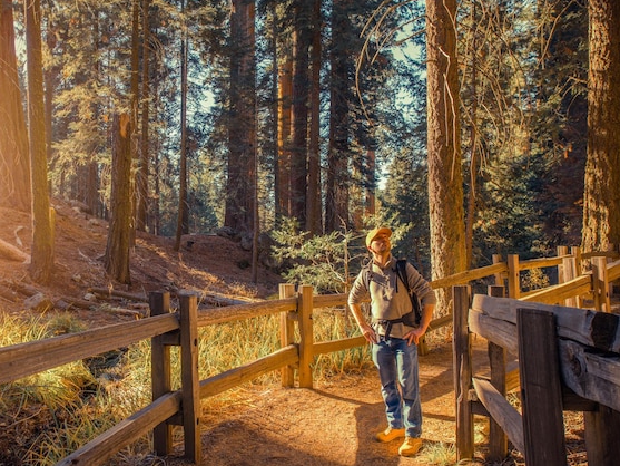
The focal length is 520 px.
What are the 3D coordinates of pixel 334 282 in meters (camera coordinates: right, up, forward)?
(0.56, -1.14, 11.84)

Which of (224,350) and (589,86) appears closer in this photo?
(224,350)

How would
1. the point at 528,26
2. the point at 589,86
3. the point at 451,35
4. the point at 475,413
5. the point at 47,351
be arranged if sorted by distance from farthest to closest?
the point at 528,26 → the point at 589,86 → the point at 451,35 → the point at 475,413 → the point at 47,351

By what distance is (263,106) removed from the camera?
2114 centimetres

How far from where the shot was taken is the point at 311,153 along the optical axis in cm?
1888

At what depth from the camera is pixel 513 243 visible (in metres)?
24.5

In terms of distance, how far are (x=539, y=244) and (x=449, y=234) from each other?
56.0 feet

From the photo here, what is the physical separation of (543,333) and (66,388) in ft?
18.1

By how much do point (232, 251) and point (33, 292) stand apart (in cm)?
1279

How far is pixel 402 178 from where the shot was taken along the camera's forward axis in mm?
22094

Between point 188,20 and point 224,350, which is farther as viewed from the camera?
point 188,20

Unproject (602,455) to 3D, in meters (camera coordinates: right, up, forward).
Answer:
(1.11, -0.84, 1.99)

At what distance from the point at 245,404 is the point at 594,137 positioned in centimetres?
893

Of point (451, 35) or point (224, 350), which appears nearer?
point (224, 350)

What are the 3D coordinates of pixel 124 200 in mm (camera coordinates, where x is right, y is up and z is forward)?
(-5089, 899, 13958)

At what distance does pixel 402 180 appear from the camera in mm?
22141

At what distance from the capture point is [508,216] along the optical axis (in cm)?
2226

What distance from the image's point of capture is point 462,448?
4226 mm

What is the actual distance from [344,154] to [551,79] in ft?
25.2

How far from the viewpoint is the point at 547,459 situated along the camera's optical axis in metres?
2.16

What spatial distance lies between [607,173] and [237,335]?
8014 mm

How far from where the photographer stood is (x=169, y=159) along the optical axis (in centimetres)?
2842

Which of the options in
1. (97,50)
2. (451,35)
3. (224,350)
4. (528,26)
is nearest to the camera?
(224,350)
